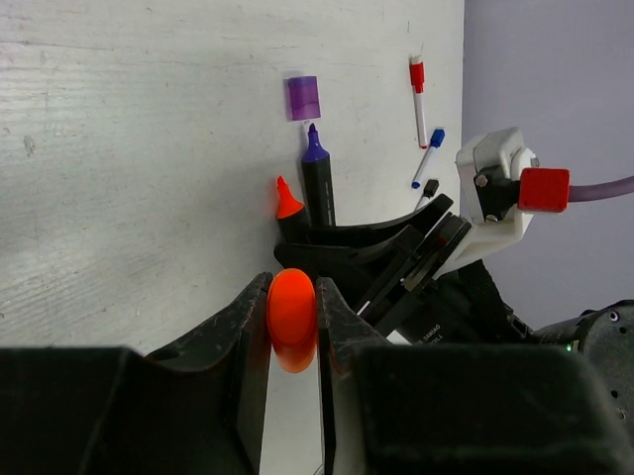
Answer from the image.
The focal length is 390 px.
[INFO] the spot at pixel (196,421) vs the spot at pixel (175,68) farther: the spot at pixel (175,68)
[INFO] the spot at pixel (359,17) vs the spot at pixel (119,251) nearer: the spot at pixel (119,251)
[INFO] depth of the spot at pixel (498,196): 0.193 m
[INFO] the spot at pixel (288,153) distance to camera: 0.299 m
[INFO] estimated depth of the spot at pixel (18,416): 0.031 m
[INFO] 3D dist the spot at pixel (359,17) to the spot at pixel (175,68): 0.212 m
